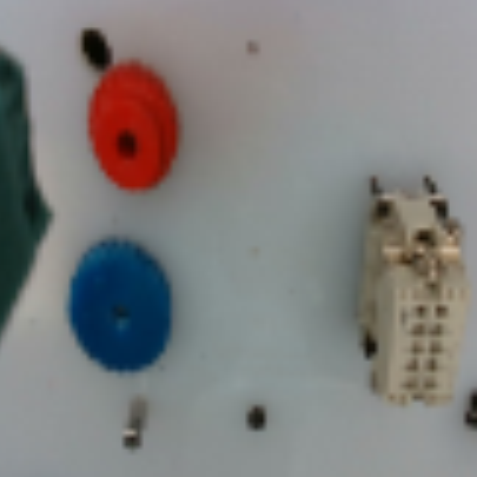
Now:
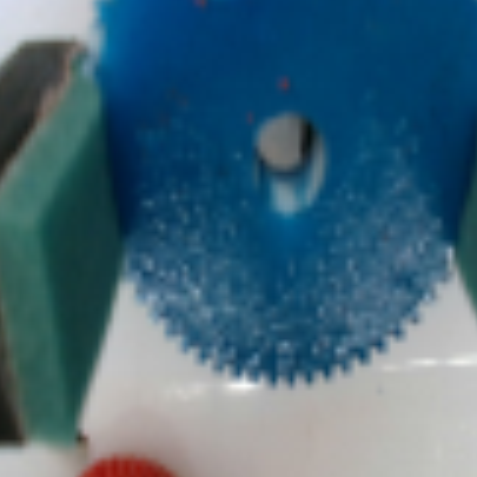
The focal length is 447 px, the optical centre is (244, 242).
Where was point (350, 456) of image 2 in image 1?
out of view
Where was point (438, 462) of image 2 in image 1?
out of view
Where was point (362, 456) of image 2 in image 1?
out of view
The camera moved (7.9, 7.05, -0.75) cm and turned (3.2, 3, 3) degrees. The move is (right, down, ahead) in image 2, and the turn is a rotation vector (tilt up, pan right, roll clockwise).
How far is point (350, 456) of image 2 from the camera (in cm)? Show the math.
In image 1: out of view, so can't triangulate
Depth by eye ≈ 36.7 cm
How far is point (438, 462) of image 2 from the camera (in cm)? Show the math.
In image 1: out of view, so can't triangulate
Depth by eye ≈ 37.7 cm
